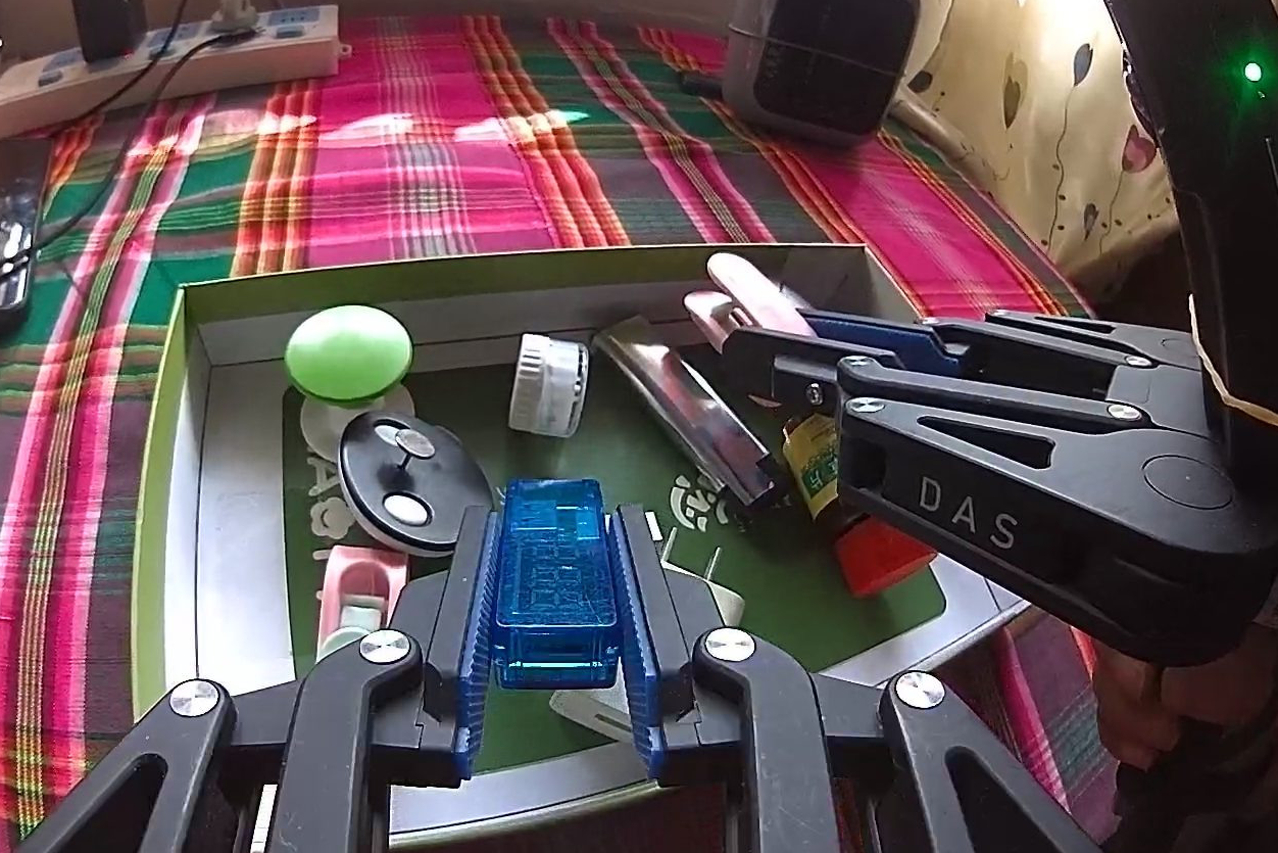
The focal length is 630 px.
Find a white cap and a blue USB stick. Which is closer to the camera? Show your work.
White cap: pixel (551, 371), depth ~ 16.9 cm
Blue USB stick: pixel (557, 606), depth ~ 10.2 cm
Depths: 10.2 < 16.9
Answer: blue USB stick
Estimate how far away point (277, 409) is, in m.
0.177
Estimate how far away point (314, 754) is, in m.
0.058
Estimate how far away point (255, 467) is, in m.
0.163
